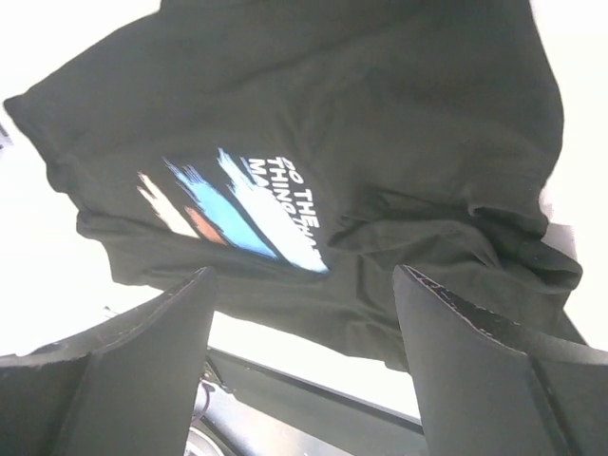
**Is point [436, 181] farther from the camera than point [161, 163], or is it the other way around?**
Point [161, 163].

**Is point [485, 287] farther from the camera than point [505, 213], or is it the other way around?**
Point [485, 287].

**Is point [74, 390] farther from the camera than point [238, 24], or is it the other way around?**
Point [238, 24].

